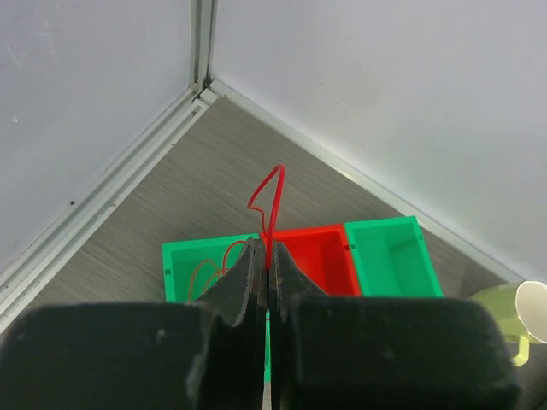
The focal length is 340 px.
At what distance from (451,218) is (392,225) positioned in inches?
6.92

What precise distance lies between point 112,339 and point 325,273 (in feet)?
1.623

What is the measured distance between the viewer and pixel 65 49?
33.1cm

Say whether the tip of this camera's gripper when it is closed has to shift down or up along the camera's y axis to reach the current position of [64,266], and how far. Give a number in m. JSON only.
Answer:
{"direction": "down", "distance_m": 0.060}

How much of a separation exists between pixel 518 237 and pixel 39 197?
2.355 ft

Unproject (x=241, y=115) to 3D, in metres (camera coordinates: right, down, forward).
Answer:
(-0.058, -0.160, 0.589)

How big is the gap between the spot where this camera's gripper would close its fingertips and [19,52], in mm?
304

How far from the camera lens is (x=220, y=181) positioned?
20.97 inches

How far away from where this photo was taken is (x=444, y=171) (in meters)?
0.517

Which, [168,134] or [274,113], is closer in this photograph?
[168,134]

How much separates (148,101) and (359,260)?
0.400 m

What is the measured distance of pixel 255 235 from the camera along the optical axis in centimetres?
44.0

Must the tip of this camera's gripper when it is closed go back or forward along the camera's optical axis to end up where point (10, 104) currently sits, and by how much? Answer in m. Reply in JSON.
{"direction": "forward", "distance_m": 0.165}

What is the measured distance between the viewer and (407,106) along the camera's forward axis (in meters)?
0.462

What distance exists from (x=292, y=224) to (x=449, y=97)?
27.9 centimetres

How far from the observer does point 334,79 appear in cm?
49.0

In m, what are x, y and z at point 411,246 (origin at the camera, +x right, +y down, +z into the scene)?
(0.205, 0.059, 0.499)

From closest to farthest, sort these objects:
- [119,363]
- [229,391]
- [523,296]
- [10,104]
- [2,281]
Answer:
[119,363], [229,391], [10,104], [2,281], [523,296]

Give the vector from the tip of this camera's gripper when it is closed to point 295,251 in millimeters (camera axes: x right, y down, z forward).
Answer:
(35, 50, 364)

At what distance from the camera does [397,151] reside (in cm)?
53.5

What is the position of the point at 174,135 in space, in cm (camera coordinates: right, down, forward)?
(-16.5, -11.8, 55.5)

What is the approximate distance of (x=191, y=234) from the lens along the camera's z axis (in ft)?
1.612

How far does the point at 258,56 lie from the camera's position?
529 mm

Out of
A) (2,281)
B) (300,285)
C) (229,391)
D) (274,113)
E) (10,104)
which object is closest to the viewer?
(229,391)

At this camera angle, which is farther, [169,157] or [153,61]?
[169,157]

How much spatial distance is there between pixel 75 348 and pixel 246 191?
508 mm

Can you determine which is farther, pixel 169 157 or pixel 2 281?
pixel 169 157
